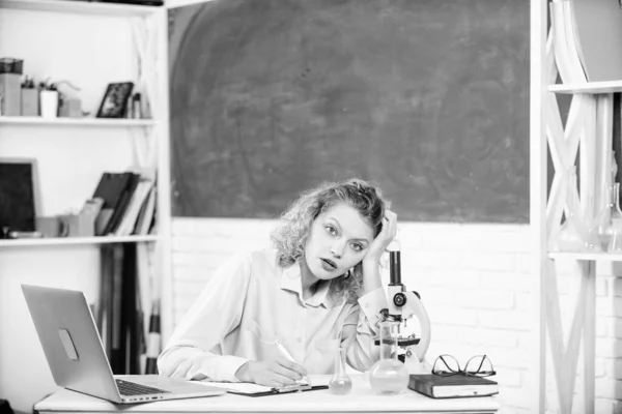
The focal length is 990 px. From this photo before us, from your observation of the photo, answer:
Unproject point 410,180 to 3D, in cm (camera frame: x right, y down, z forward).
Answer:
(41, -11, 404)

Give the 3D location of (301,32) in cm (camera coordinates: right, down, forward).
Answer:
(-4, -79, 445)

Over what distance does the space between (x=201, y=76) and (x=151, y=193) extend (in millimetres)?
642

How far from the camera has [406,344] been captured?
9.08 ft

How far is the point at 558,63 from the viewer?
3277 mm

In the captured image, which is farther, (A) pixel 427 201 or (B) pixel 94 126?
(B) pixel 94 126

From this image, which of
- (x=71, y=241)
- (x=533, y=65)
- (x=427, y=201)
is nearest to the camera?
(x=533, y=65)

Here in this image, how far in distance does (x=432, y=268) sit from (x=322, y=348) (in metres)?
1.01

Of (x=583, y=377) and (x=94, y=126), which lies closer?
(x=583, y=377)

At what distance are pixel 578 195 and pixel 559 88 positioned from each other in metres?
0.48

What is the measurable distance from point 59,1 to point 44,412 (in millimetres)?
2839

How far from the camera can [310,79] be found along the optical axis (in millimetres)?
4414

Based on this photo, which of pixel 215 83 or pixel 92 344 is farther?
pixel 215 83

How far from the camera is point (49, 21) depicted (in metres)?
4.91

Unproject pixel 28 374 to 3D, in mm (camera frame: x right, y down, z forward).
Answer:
(-1387, 822, 4840)

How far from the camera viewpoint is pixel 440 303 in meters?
3.96

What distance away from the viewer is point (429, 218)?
3984 mm

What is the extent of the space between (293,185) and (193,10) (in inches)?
43.2

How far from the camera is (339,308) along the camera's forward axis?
312cm

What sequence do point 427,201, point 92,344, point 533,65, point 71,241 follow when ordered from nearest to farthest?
point 92,344, point 533,65, point 427,201, point 71,241

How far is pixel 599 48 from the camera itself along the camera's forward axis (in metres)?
3.24

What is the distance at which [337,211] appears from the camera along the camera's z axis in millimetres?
3000

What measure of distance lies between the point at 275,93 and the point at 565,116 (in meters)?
1.51
